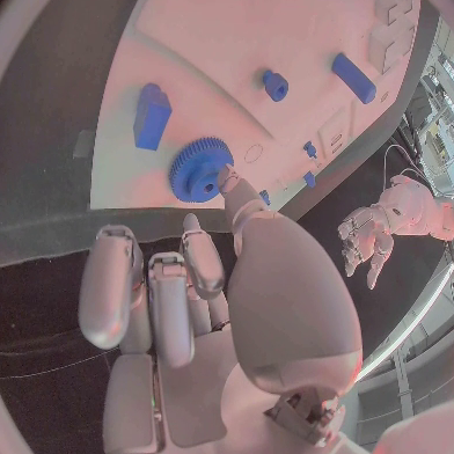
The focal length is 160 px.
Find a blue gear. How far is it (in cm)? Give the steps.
Location: (202, 168)
Endpoints: (183, 200), (215, 138)
Size in the image = sqrt((215 - 183)^2 + (200 - 138)^2) = 70 px
Physical size: about 5.4 cm
Depth = focal length * physical size / size in the image = 160 * 5.4 / 70 = 12.3 cm
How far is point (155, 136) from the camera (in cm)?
6.5
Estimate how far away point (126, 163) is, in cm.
9.5
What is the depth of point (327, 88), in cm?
11.0
